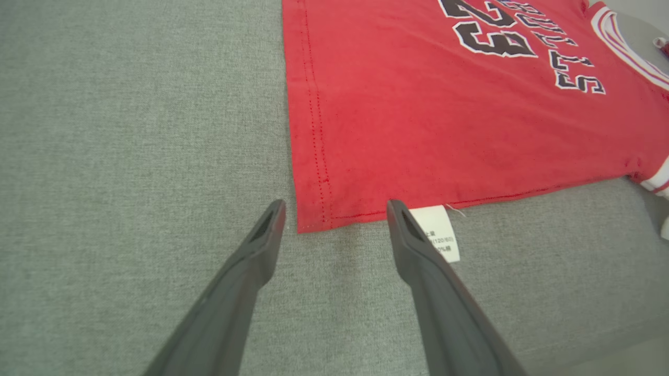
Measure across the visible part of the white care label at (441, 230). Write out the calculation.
Physical span ~ 3.3 cm
Edges: (425, 207), (460, 257)
Span in the image = sqrt((460 - 425)**2 + (257 - 207)**2) = 61 px
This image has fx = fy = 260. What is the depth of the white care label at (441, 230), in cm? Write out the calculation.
Depth = focal length * physical span / span in the image = 260 * 3.3 / 61 = 14.1 cm
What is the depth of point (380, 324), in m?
0.124
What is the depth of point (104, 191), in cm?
12.1
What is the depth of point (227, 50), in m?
0.161
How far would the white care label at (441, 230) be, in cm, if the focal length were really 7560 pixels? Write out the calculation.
Depth = focal length * physical span / span in the image = 7560 * 3.3 / 61 = 409.0 cm
